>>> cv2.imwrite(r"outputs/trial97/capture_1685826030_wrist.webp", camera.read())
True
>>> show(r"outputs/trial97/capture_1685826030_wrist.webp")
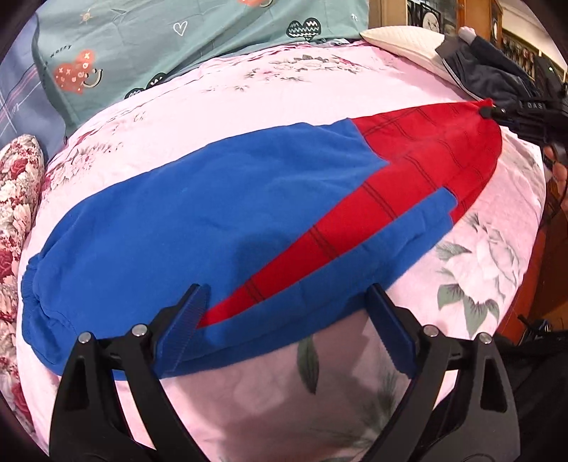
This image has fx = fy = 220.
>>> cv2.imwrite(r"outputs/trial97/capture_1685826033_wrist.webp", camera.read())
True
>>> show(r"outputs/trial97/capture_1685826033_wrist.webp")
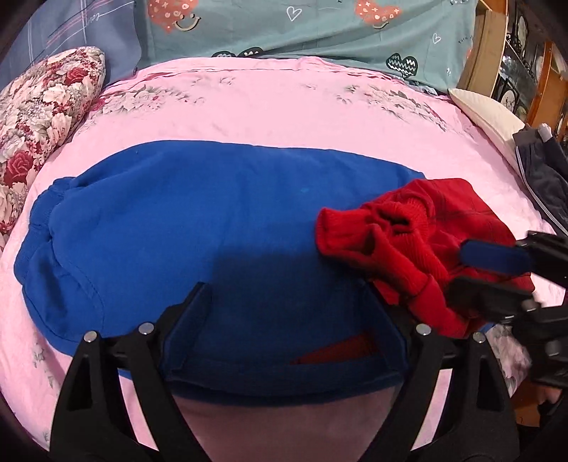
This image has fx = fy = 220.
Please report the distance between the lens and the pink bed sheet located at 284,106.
From the lens, the pink bed sheet located at 284,106 is about 30.7 centimeters away.
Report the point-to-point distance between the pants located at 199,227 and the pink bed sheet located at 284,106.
The 3D distance between the pants located at 199,227 and the pink bed sheet located at 284,106 comes to 26.3 centimeters.
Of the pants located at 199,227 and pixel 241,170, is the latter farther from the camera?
Yes.
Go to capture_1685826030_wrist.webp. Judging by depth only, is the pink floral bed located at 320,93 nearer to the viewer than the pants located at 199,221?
No.
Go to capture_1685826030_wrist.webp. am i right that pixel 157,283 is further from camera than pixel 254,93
No.
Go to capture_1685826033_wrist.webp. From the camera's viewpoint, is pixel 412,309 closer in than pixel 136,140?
Yes.
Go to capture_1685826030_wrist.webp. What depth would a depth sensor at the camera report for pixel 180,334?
Pixel 180,334 is at a depth of 7.8 centimeters.
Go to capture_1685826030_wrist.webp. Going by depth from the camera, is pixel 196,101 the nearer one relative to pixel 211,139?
No.
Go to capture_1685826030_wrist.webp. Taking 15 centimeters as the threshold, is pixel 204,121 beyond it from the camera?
Yes.
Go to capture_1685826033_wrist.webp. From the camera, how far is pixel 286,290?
Looking through the camera, pixel 286,290 is about 11.2 centimeters away.
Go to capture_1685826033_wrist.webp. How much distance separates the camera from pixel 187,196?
The depth of pixel 187,196 is 14.2 centimeters.
